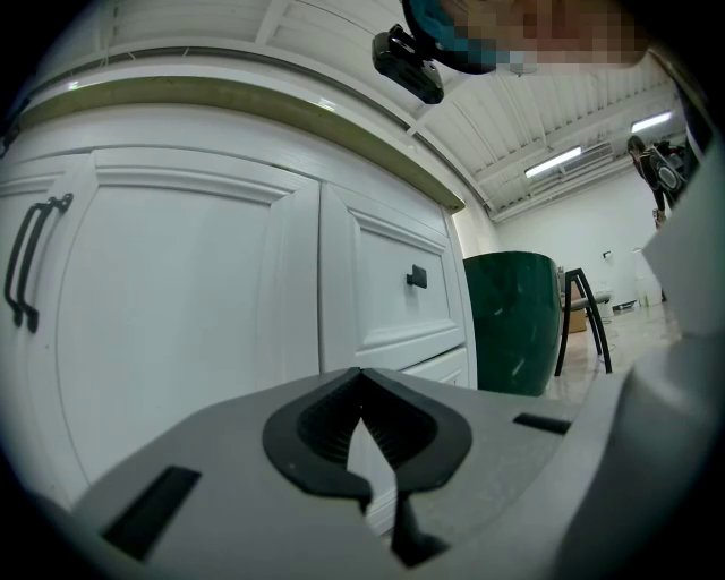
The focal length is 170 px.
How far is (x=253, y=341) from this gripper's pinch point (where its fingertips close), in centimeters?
9.6

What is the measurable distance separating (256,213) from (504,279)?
746mm

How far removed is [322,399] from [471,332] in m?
0.364

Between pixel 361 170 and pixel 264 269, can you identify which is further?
pixel 361 170

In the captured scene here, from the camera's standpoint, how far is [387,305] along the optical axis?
8.27 inches

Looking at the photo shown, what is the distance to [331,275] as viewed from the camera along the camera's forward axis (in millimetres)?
166

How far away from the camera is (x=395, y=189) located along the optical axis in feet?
0.903

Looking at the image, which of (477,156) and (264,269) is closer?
(264,269)

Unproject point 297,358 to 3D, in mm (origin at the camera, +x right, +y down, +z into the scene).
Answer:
(-56, 60, 132)

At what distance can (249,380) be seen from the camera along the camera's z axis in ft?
0.356

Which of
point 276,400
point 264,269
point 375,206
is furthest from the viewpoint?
point 375,206

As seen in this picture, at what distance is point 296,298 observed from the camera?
0.143m

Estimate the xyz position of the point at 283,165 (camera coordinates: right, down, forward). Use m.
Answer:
(-0.092, -0.139, 0.161)

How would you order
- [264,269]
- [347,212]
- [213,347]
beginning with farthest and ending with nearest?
[347,212]
[264,269]
[213,347]

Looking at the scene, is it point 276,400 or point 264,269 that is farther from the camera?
point 264,269

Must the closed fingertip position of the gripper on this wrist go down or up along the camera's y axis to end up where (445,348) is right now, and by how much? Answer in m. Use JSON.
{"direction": "down", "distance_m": 0.048}

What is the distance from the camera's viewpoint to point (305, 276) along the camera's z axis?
15.1 cm

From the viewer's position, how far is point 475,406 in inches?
2.23

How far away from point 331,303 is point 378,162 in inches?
10.26

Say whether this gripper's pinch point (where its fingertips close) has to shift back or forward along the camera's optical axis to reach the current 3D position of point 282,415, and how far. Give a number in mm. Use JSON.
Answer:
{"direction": "back", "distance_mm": 55}

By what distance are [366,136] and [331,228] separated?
0.175 meters

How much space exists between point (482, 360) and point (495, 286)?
0.965 feet

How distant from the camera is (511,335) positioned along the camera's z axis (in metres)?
0.500

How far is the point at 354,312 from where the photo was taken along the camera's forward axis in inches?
6.81

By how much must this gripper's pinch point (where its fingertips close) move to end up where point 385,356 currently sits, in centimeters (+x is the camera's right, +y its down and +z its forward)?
(1.6, 2.5, 7.3)

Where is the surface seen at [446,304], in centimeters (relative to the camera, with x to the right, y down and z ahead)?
(15.1, 3.1, 29.4)

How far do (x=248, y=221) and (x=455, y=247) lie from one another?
0.392 metres
